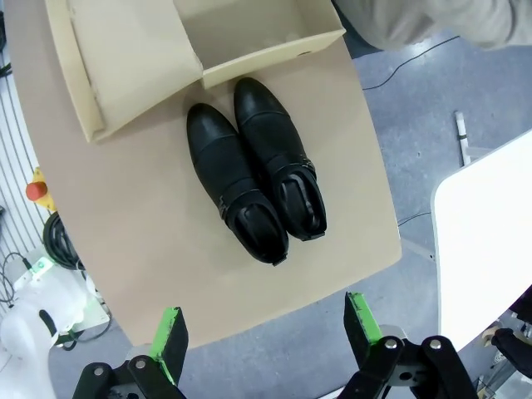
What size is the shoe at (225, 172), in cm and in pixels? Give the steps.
True size ~ 26.3 cm
Endpoints: (193, 107), (271, 263)
Apparent size = sqrt((271 - 193)**2 + (263 - 107)**2) = 174 px
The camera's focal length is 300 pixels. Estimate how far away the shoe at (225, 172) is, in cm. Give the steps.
Depth = focal length * true size / apparent size = 300 * 26.3 / 174 = 45.3 cm
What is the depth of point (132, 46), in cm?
36.6
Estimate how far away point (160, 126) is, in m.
0.466
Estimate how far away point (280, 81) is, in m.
0.482
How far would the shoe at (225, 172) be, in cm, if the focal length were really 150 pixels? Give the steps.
Depth = focal length * true size / apparent size = 150 * 26.3 / 174 = 22.7 cm
